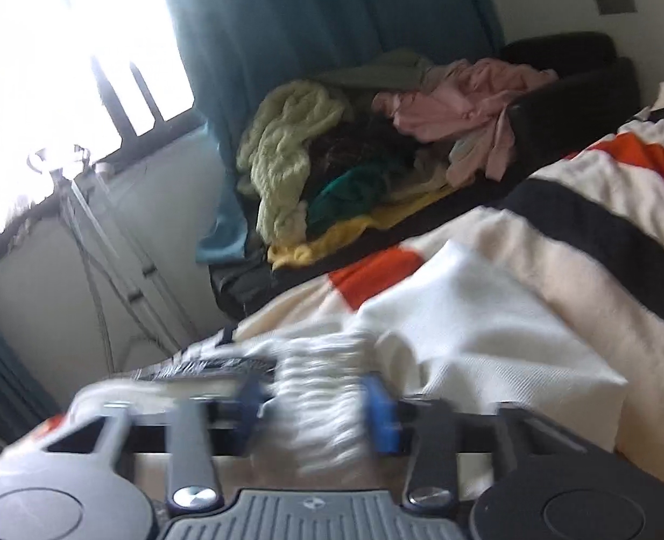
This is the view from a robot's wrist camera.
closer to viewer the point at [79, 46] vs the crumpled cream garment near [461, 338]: The crumpled cream garment near [461, 338]
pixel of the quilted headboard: Not in the image
